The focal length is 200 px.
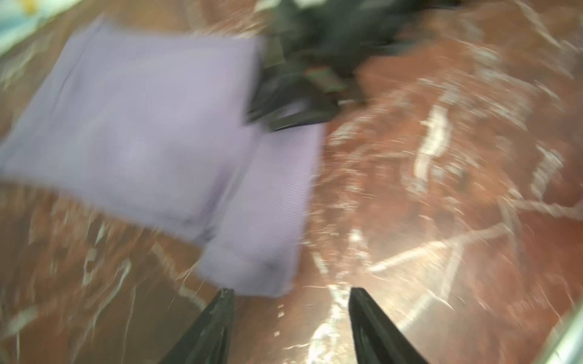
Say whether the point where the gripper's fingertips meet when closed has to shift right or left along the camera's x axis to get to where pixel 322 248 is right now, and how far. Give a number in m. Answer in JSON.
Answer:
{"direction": "right", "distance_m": 0.033}

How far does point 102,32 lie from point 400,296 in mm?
506

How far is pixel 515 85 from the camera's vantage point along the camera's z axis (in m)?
0.242

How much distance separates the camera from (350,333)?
188mm

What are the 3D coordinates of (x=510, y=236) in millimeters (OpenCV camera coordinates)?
(218, 52, 201)

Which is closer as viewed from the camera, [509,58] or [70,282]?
[70,282]

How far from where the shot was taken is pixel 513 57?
25.2cm

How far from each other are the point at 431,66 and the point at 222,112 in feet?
0.869

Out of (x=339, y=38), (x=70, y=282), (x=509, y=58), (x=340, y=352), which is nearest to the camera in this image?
(x=339, y=38)

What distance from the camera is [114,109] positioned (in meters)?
0.257

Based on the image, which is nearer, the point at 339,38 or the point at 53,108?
the point at 339,38

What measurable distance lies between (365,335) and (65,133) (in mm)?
376

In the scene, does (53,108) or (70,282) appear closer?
(70,282)

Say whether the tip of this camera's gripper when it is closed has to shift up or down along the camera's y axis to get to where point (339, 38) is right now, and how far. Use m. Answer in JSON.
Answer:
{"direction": "up", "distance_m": 0.139}

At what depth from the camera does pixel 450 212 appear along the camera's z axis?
0.210m

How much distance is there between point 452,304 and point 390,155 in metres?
0.145

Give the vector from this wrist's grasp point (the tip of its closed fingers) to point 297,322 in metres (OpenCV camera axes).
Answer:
(0.006, 0.075, 0.097)

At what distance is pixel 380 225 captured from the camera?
0.691ft

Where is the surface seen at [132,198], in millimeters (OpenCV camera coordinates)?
(-179, 20, 231)

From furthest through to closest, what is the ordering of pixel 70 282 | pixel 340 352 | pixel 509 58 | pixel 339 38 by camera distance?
pixel 509 58
pixel 70 282
pixel 340 352
pixel 339 38

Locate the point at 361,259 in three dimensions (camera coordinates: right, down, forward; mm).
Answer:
(71, 74, 203)

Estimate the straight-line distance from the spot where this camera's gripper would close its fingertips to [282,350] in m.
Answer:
0.133

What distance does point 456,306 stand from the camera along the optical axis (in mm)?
188

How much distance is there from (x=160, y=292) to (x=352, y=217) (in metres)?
0.209

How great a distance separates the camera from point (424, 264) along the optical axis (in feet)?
0.652

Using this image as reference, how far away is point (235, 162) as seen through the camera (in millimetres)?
227

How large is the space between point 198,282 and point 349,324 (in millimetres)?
152
